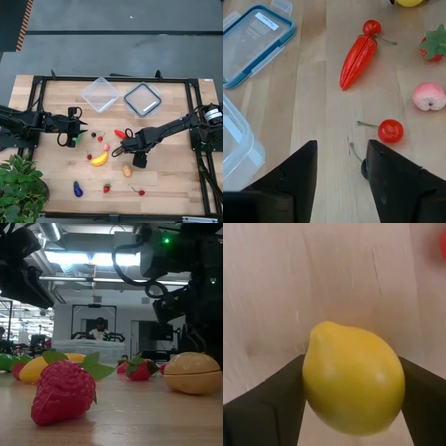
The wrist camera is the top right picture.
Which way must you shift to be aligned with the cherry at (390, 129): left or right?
right
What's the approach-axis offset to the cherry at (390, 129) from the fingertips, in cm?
~10.3 centimeters
